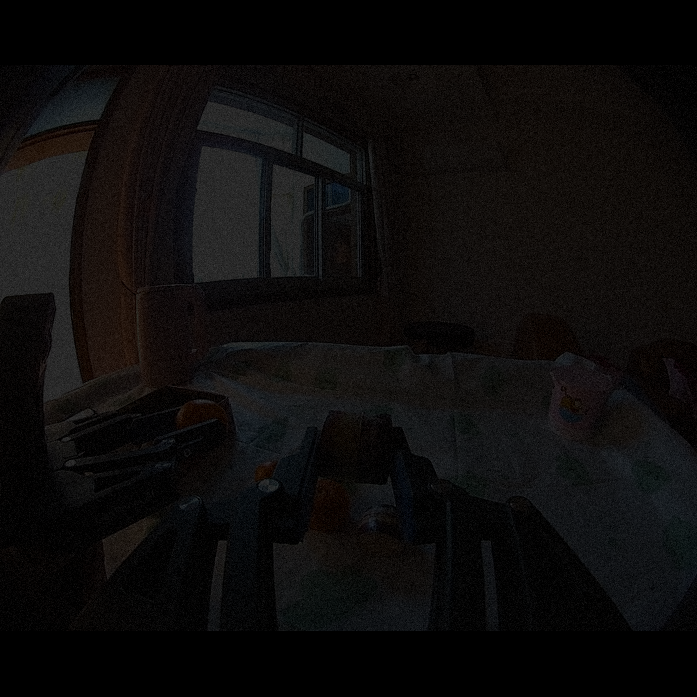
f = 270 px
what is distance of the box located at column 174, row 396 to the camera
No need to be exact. Somewhere near 0.36 m.
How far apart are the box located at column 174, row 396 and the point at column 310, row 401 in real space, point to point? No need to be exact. I get 0.23 m.
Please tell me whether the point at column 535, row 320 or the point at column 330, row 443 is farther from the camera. It would be the point at column 535, row 320.
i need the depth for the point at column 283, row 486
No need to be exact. Estimated at 0.08 m.
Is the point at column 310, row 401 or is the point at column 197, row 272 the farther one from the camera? It would be the point at column 197, row 272.
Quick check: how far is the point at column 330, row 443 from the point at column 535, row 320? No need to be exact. Best guess: 1.49 m.
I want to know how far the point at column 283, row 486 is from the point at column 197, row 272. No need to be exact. roughly 1.47 m
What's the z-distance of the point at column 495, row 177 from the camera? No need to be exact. Depth: 1.74 m.
